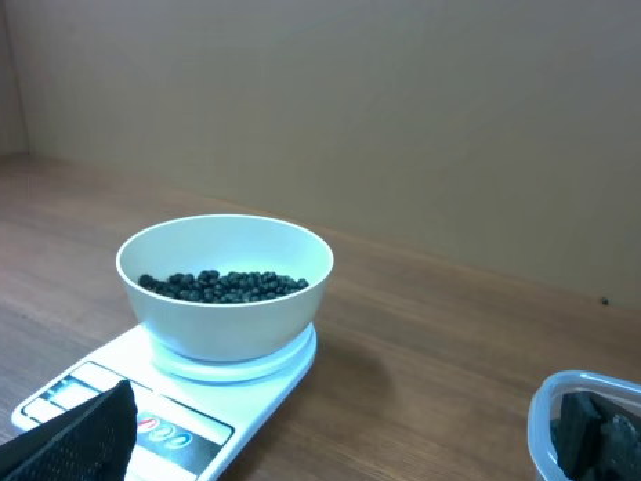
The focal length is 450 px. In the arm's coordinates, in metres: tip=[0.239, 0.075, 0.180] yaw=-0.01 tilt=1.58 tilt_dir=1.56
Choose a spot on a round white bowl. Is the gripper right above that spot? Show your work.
Round white bowl: at (225, 242)
Going straight down, the gripper lands: below the picture
Gap right in the picture ~ -0.115 m
Gap up in the picture ~ 0.326 m
Picture right, in the arm's axes = (cos(yaw), sin(yaw)) = (cos(-0.01), sin(-0.01)) = (1.000, -0.010)
Picture up, in the arm's axes = (-sin(yaw), cos(yaw)) = (0.010, 1.000)
Move = gap right * picture right + gap up * picture up = -0.115 * (1.000, -0.010) + 0.326 * (0.010, 1.000) = (-0.112, 0.327) m
New position = tip + move = (0.239, 0.075) + (-0.112, 0.327) = (0.127, 0.402) m
Length of the move = sqrt((-0.112)**2 + 0.327**2) = 0.346 m
Lined up (within 0.02 m)? 0.346 >= 0.02, so no
